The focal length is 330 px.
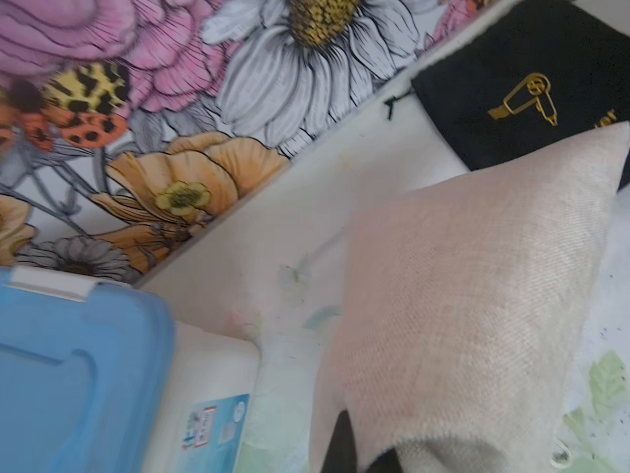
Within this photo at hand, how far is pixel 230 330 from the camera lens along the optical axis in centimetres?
42.5

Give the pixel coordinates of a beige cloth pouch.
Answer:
[463,290]

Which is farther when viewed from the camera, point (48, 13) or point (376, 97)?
point (376, 97)

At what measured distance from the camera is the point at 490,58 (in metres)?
0.38

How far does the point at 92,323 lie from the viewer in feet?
0.85

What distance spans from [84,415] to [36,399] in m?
0.05

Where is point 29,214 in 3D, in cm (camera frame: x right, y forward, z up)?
(-27.9, 37.5, 1.9)

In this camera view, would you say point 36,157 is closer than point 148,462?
No

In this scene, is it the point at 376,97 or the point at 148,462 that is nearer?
the point at 148,462

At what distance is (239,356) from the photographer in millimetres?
342

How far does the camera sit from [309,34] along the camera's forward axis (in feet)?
1.22

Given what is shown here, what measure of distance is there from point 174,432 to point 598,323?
371mm

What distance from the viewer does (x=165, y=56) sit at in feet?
1.07

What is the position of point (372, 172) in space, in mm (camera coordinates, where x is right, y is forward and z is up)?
(76, 417, 77)

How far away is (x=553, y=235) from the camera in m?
0.10

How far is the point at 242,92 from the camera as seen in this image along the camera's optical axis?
1.251ft

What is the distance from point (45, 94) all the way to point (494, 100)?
0.44 m

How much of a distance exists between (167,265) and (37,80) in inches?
10.12
